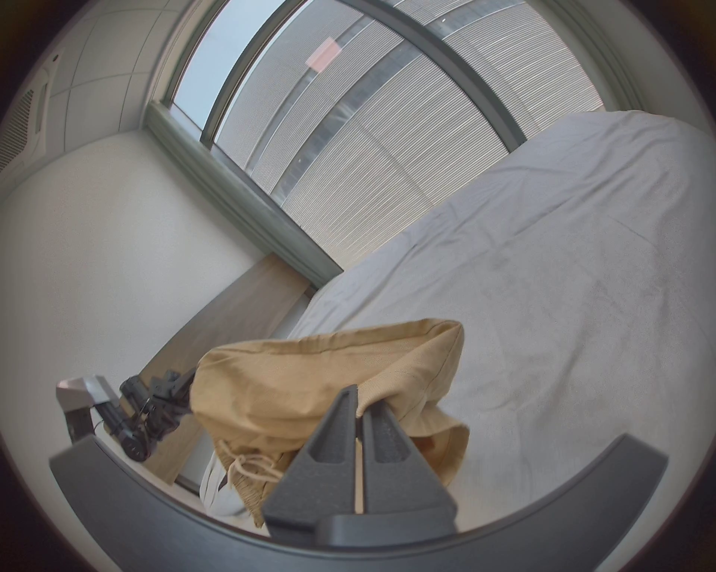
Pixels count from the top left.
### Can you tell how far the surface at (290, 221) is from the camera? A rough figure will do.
About 51 in.

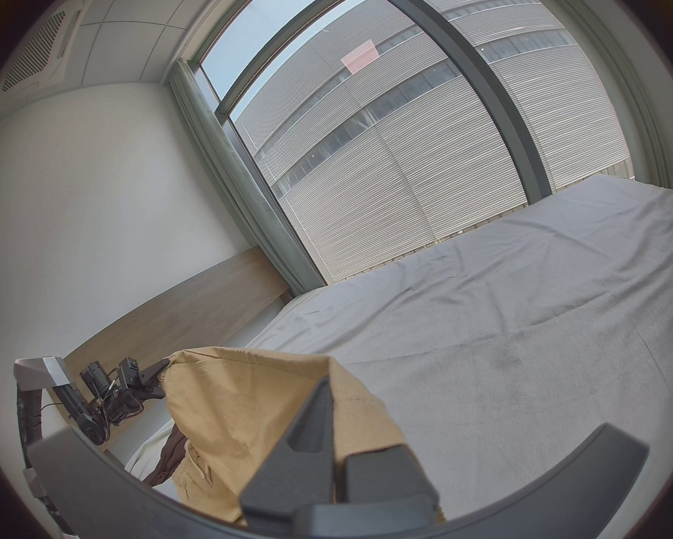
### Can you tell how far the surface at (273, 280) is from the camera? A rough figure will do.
About 52 in.

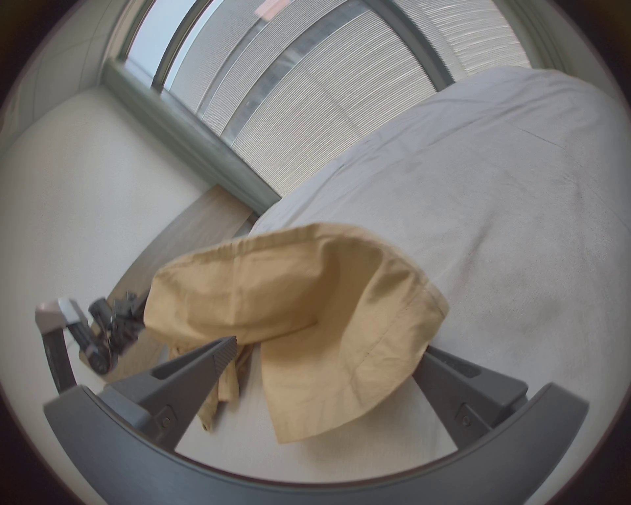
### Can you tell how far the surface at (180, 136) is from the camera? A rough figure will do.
About 36 in.

